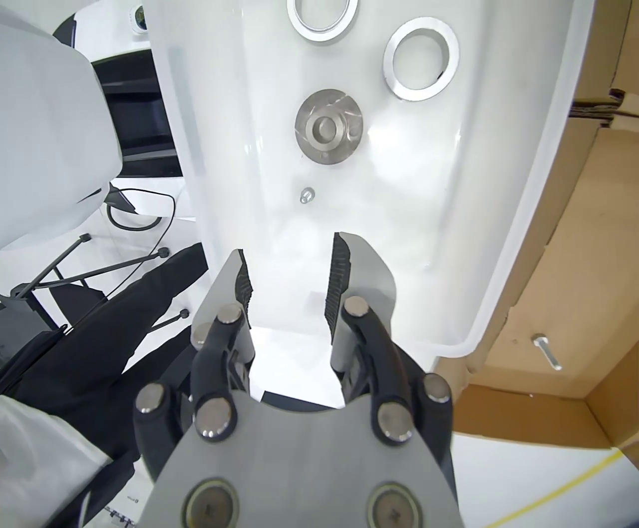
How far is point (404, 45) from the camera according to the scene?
0.159m

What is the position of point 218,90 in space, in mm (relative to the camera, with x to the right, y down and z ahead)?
(-73, -133, 192)

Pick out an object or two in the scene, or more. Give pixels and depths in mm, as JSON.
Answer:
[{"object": "small nut", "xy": [307, 195], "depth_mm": 233}, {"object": "bolt", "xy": [547, 351], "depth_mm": 232}, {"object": "tray", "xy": [524, 200], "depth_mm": 108}, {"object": "disc", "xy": [327, 127], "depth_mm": 183}]

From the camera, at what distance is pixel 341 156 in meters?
0.200

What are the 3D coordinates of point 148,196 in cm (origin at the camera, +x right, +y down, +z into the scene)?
(-49.5, -17.6, 73.7)

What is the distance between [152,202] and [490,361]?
900 millimetres

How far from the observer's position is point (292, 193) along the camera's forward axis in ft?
0.784

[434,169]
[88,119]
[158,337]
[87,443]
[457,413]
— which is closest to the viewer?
[434,169]

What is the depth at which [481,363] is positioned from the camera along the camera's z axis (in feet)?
0.671

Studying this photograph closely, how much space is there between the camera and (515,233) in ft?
0.383

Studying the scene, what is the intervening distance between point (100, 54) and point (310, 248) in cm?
77.1

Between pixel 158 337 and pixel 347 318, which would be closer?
pixel 347 318

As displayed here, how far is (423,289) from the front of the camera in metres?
0.258

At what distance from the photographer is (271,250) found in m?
0.279

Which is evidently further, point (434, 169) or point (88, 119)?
point (88, 119)

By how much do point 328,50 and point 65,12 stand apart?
2.911 feet

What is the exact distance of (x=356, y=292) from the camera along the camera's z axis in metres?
0.096
